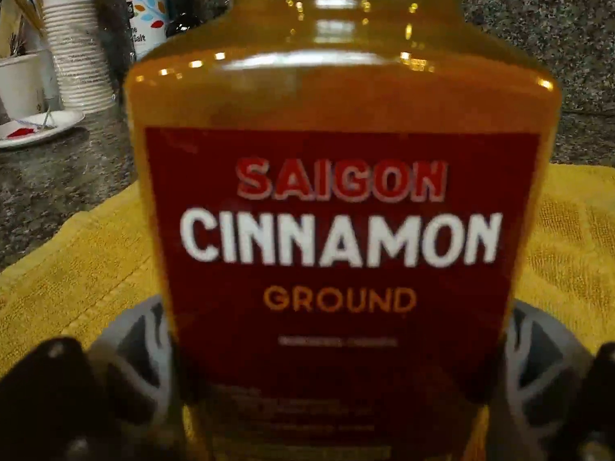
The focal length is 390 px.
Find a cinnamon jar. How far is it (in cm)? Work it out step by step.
Position in the image: (339, 124)
Edges: (139, 178), (561, 104)
Size in the image = √((561 − 139)² + (178 − 104)²) = 428 px
Real size ≈ 7.4 cm
Distance = focal length × real size ÷ size in the image = 390 × 7.4 ÷ 428 = 6.7 cm
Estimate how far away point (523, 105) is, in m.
0.062
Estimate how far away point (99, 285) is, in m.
0.222
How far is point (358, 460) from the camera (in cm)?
8.8
